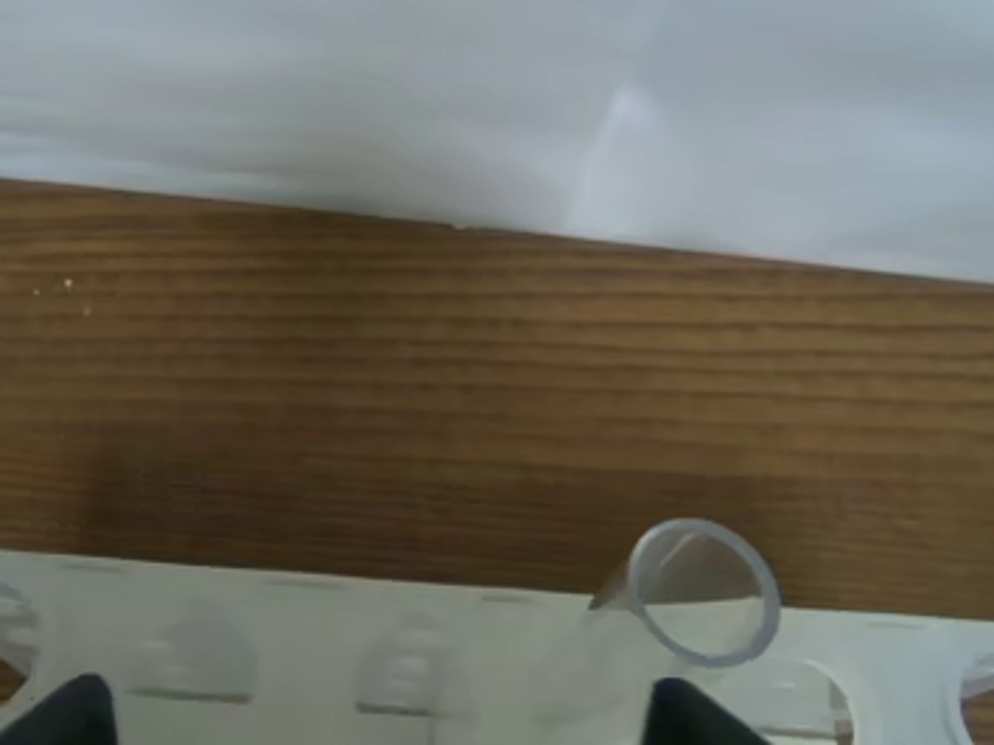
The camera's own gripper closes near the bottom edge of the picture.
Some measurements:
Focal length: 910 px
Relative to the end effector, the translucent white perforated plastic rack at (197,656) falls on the left.
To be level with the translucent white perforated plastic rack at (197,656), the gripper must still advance 1 in.
